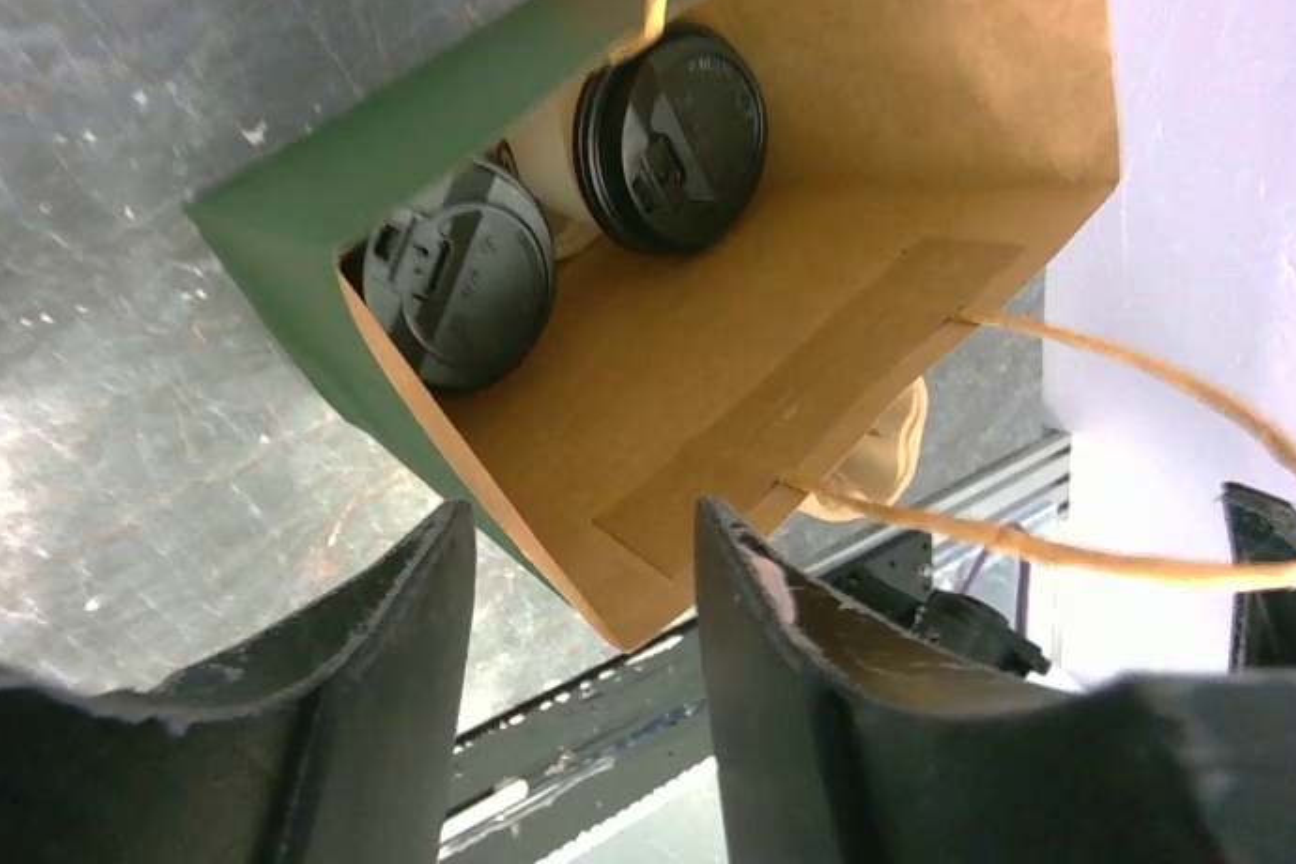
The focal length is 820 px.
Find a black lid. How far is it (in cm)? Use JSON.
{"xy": [669, 121], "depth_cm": 30.8}
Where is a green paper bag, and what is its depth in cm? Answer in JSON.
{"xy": [720, 365], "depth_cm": 26.5}
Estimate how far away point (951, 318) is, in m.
0.230
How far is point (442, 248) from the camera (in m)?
0.281
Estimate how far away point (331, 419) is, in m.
0.409
